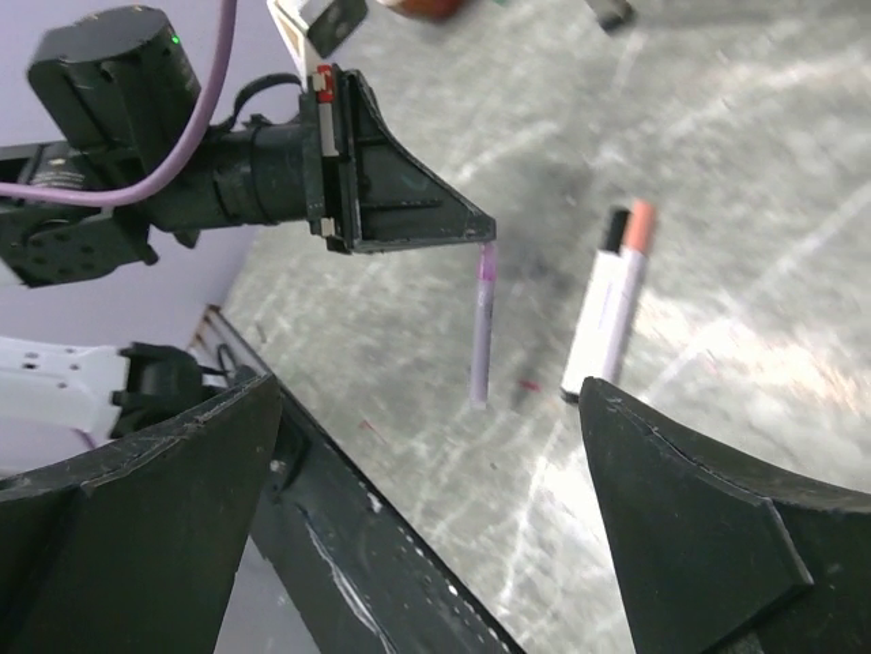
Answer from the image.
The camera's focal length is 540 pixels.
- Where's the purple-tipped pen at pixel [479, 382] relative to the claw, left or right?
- Right
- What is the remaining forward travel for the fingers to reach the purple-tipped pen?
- 11.0 centimetres
